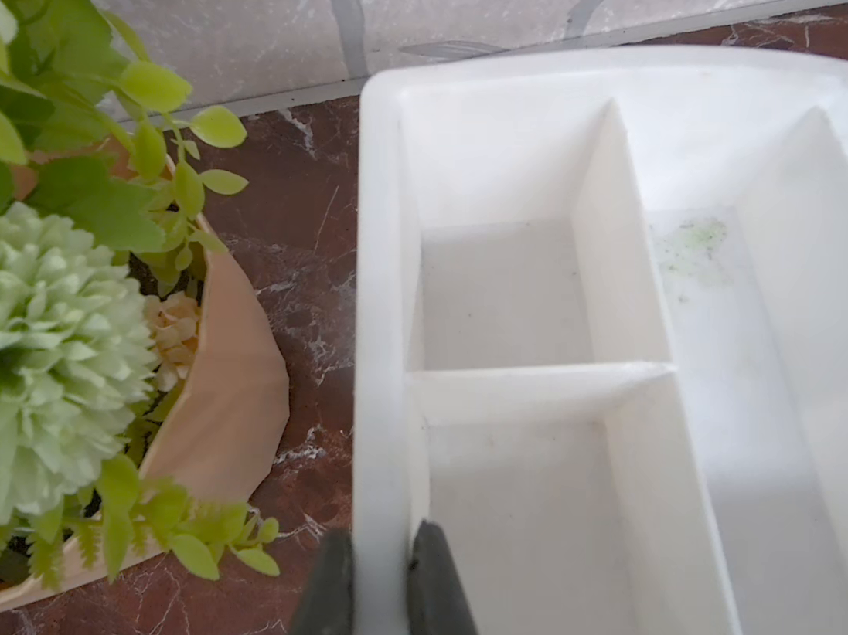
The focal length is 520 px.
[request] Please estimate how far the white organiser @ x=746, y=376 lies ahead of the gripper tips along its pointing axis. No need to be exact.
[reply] 0.06 m.
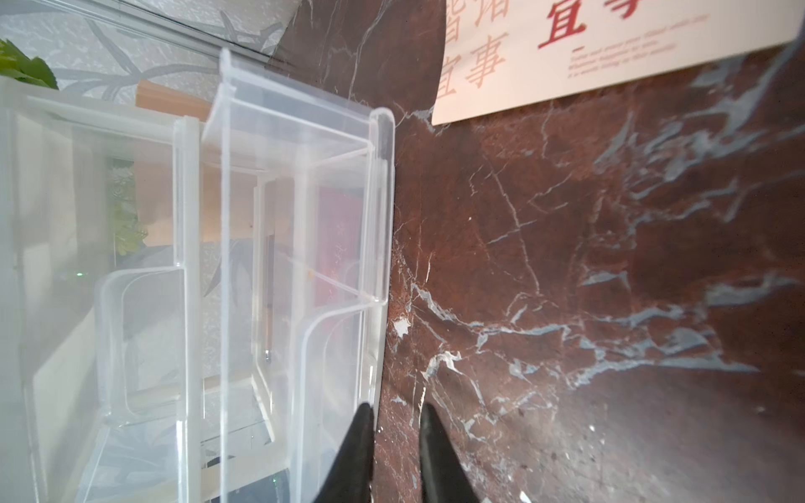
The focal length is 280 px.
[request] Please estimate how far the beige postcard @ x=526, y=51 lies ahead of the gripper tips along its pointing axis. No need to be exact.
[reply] 0.10 m.
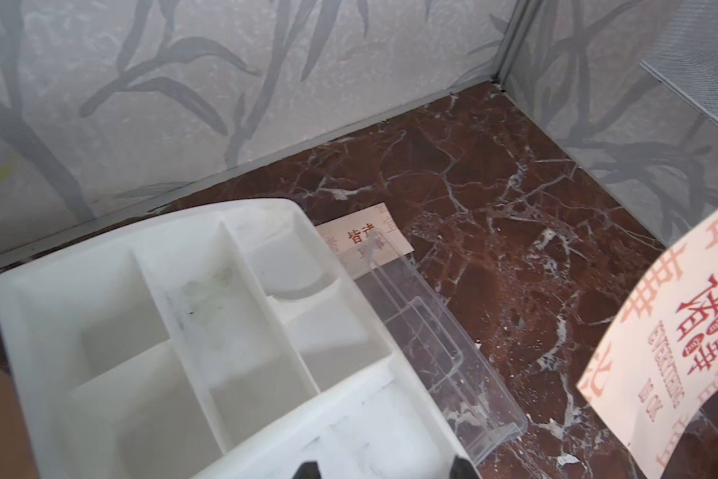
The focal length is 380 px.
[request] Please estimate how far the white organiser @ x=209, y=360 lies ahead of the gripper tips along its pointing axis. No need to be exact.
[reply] 0.13 m.
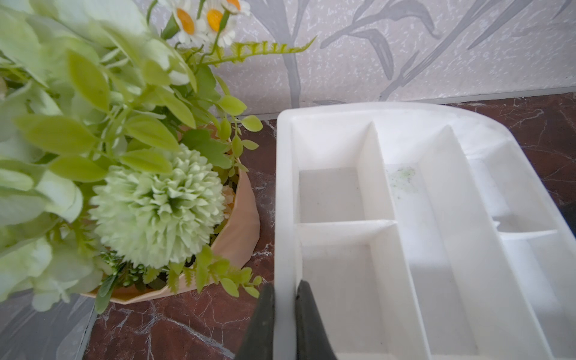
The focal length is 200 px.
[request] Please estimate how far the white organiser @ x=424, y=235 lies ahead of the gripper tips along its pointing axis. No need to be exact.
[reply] 0.05 m.
